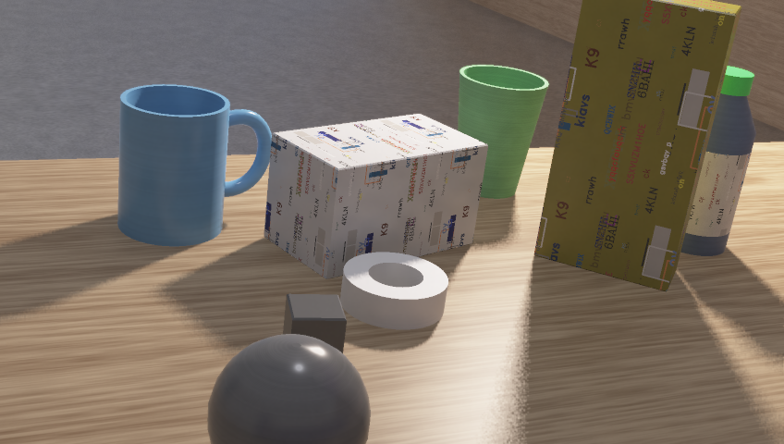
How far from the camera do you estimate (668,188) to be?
0.643 meters

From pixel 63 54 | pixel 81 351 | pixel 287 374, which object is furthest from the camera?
pixel 63 54

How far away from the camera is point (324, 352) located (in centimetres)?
41.6

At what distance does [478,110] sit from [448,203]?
0.373ft

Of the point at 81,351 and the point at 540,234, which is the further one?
the point at 540,234

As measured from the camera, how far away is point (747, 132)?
0.700 m

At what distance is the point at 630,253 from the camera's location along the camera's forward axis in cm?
66.6

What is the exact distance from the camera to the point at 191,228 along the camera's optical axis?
640mm

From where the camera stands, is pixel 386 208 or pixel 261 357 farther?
pixel 386 208

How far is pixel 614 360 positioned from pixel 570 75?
18.2 centimetres

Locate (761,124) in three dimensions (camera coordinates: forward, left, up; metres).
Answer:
(3.548, -1.259, 0.333)

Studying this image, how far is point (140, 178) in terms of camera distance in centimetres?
62.5

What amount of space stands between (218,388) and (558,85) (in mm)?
3401

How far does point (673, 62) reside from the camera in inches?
24.35

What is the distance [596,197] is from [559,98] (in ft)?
9.640

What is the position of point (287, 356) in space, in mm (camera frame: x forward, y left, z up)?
(408, 41, -53)

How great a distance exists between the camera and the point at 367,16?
173.33 inches
